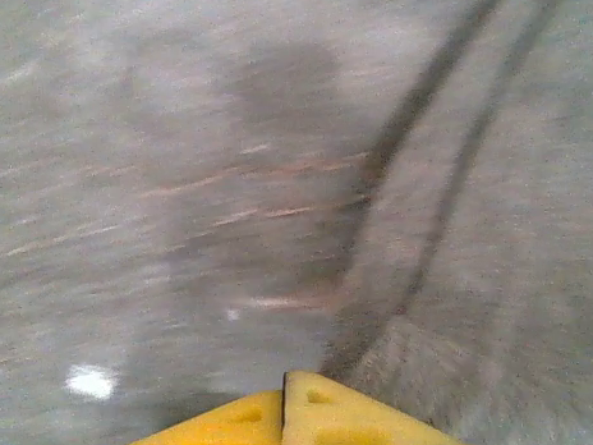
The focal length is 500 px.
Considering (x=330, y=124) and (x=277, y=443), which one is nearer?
(x=277, y=443)

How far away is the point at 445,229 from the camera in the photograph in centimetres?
12.2

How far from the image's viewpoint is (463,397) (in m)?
0.134

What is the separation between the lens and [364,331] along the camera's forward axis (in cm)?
12.8

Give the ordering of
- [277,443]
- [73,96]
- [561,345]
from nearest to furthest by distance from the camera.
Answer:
[277,443] → [73,96] → [561,345]

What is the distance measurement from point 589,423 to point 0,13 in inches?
6.99

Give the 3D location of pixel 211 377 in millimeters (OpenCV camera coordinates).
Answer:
(-22, 40, 130)

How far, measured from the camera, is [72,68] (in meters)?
0.109

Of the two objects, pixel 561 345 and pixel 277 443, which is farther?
pixel 561 345

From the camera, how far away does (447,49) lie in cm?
11.2

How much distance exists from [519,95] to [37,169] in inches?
4.42

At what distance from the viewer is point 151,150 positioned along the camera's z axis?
11.5cm

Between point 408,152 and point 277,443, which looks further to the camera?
point 408,152

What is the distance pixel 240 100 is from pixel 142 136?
0.079 feet

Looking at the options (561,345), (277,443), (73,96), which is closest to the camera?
(277,443)

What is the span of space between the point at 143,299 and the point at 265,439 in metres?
0.064

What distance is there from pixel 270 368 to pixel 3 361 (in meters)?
0.069

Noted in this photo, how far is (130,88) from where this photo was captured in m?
0.111

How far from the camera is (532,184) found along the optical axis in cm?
12.0

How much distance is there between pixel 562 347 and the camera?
132 millimetres

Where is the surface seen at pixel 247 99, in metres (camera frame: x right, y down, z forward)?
(-0.011, -0.028, 0.113)

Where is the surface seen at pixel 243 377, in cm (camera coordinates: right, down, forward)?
(-1.4, 4.0, 13.0)
